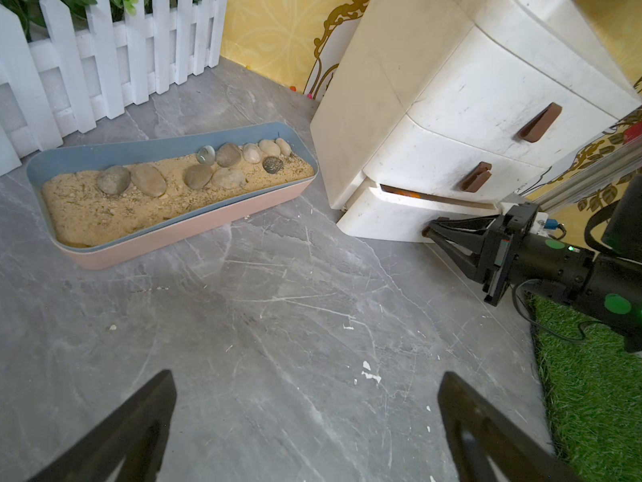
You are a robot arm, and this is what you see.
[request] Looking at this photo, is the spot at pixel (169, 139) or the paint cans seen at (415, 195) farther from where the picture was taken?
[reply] The paint cans seen at (415, 195)
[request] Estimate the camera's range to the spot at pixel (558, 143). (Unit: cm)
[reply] Approx. 33.7 cm
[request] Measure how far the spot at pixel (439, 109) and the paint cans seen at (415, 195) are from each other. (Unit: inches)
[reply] Approx. 4.8 in
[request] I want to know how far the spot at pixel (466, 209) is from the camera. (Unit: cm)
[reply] Approx. 39.4 cm
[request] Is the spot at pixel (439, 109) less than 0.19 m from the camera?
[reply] No
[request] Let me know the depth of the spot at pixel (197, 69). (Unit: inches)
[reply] Approx. 14.6 in
